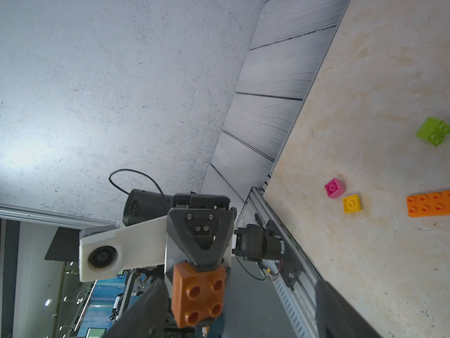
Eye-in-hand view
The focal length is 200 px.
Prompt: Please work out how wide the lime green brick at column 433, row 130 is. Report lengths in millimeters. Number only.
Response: 40

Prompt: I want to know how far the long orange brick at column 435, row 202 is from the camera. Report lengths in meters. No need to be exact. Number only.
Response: 0.29

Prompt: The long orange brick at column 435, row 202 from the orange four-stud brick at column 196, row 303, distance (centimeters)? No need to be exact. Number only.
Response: 36

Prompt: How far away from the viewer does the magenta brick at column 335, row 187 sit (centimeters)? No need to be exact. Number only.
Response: 45

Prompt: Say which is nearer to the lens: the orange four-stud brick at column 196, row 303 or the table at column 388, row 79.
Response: orange four-stud brick

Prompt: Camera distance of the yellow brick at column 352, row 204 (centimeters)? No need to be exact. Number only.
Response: 41

